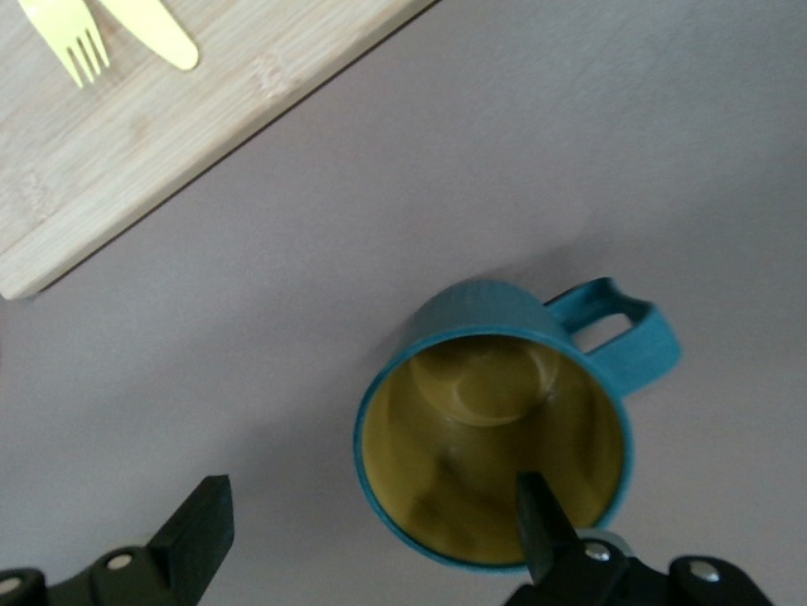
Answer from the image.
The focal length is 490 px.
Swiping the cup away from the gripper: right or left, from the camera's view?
Right
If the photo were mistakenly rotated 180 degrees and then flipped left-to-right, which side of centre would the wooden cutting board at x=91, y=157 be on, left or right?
Left
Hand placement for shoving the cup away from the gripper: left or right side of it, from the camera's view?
Left
